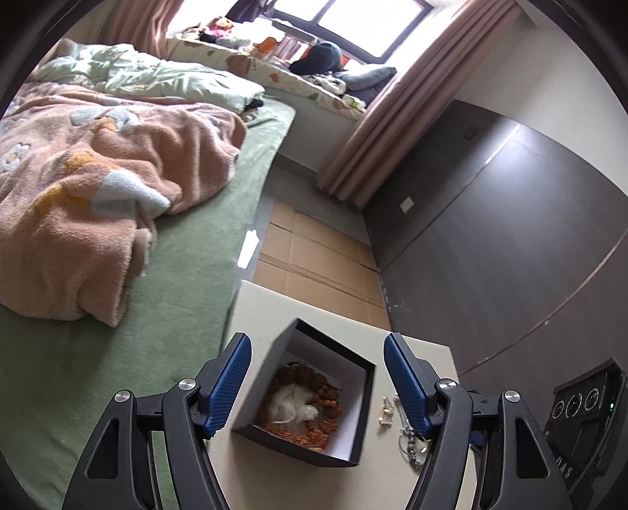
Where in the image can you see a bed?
(78,352)

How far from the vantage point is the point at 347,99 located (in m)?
1.280

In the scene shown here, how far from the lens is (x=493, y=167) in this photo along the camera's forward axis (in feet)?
2.596

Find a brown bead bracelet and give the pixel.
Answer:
[314,387]

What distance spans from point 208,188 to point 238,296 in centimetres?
18.6

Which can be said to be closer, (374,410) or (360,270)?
(374,410)

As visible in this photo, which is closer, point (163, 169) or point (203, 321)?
point (203, 321)

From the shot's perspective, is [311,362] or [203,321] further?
[311,362]

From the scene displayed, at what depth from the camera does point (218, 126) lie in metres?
0.398

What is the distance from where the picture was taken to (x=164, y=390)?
0.162 m

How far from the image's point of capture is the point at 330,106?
1273 millimetres

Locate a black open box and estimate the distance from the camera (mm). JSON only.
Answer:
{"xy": [363, 416], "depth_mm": 194}

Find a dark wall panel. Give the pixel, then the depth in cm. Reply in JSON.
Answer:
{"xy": [510, 235], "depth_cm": 66.9}

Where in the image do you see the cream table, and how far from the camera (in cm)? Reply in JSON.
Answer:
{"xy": [266, 309], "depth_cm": 28.2}

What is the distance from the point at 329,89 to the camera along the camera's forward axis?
1277mm

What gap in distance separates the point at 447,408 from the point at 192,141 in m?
0.411

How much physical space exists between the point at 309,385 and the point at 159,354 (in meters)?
0.148

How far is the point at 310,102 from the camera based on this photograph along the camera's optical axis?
1.253 m

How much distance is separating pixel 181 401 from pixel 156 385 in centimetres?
14.4

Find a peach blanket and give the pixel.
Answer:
(78,188)

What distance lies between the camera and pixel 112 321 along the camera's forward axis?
15.2 centimetres

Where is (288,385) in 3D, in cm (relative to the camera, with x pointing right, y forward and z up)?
(-2.6, 21.3, -10.8)

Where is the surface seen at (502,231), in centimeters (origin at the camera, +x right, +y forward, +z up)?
(70.6, 70.5, 15.8)
